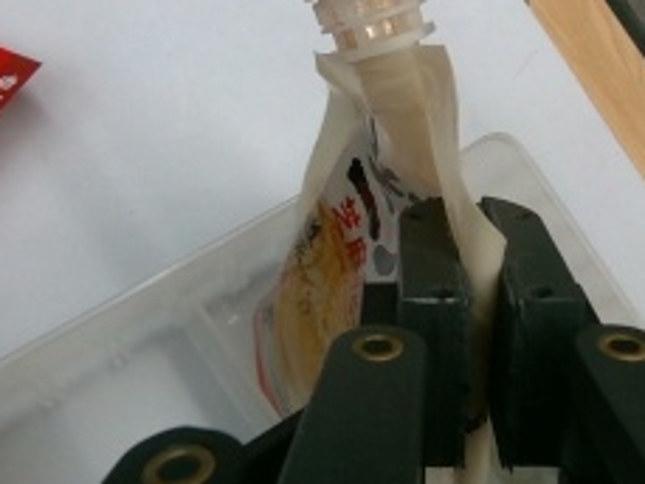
The surface at (54,386) or the surface at (376,122), farther from camera? Tell me briefly. Answer: Looks like the surface at (54,386).
Range to the surface at (604,37) in cm? Tell me briefly. Answer: About 38.8 cm from the camera.
What's the spatial distance between the surface at (119,15) and the surface at (54,386) in cm? Tell me briefly. Answer: Just about 15.8 cm.
I want to know how far the surface at (209,57) is from the camera. I need it in cm. Tell me briefly. Answer: Depth: 28.7 cm.
